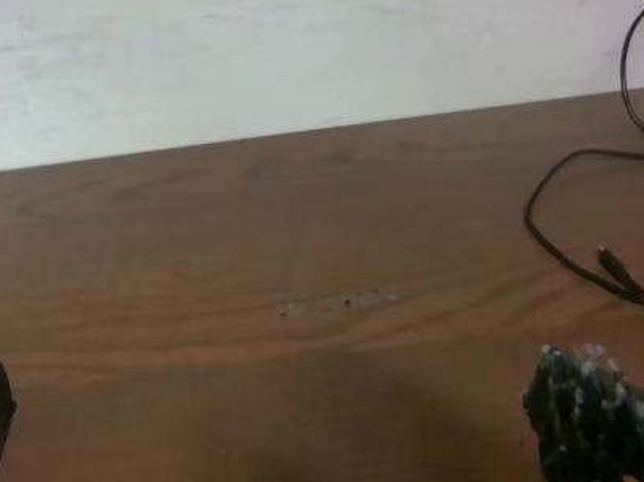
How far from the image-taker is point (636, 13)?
604 millimetres

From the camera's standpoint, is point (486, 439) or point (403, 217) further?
point (403, 217)

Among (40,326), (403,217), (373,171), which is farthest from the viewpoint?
(373,171)

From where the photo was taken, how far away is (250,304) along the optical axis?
36.5 cm

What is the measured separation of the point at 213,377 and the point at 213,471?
6.1cm

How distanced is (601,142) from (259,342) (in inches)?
15.72

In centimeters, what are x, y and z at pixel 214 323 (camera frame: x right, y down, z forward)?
(-7.4, 5.6, 35.2)

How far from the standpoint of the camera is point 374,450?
27.0cm

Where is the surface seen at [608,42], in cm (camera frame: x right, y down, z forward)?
(32.2, -22.6, 61.8)

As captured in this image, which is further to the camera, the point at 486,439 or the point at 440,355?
the point at 440,355

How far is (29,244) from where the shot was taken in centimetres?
44.5

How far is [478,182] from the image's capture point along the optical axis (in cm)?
48.3

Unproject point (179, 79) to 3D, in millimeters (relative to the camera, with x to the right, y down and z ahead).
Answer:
(-159, -181, 559)

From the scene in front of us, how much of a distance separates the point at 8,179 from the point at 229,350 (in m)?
0.406

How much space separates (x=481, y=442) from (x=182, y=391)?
0.164 meters

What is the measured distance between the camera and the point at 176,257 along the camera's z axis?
0.416 meters

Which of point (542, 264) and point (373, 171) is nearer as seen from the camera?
point (542, 264)

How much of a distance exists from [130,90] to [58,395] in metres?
0.370

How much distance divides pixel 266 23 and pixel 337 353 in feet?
1.241

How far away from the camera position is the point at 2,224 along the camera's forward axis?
18.79 inches

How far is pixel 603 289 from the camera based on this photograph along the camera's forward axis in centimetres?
36.0

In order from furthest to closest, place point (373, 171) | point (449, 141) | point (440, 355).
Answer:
point (449, 141) → point (373, 171) → point (440, 355)

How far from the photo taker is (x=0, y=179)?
1.839 feet
